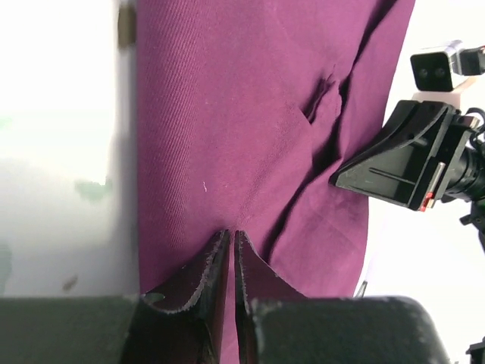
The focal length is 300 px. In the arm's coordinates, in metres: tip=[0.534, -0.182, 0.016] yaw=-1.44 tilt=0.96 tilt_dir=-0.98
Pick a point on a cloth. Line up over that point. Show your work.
Cloth: at (261, 92)
Going straight down, the gripper lands at: (225, 230)
Error right in the image: about 0.034 m
Error up in the image: about 0.063 m
Image right, in the arm's axes = (cos(yaw), sin(yaw)) = (cos(-1.44), sin(-1.44)) = (0.130, -0.991)
Image up, in the arm's axes = (-sin(yaw), cos(yaw)) = (0.991, 0.130)
Move = error right * image right + error up * image up = 0.034 * (0.130, -0.991) + 0.063 * (0.991, 0.130) = (0.067, -0.026) m
Goal = tip + move = (0.534, -0.182) + (0.067, -0.026) = (0.601, -0.208) m
Distance to move = sqrt(0.067^2 + (-0.026)^2) = 0.072 m
Lined up to begin with (within 0.02 m)? 0.072 >= 0.02, so no
